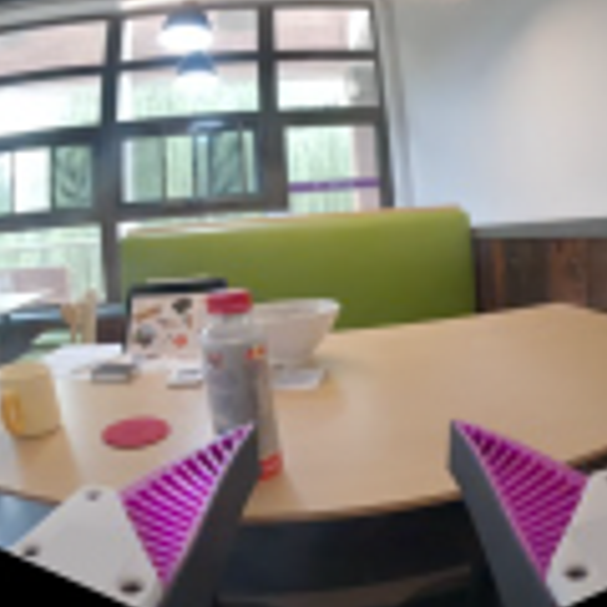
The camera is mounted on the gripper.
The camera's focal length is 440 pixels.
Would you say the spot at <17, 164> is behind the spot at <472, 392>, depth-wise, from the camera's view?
yes
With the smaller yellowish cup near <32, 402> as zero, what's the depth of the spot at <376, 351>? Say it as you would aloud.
thirty-four centimetres
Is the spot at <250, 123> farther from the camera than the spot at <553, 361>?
yes
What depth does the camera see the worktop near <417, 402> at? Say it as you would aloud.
fifty-five centimetres
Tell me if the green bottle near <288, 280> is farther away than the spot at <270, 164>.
no green bottle in this image
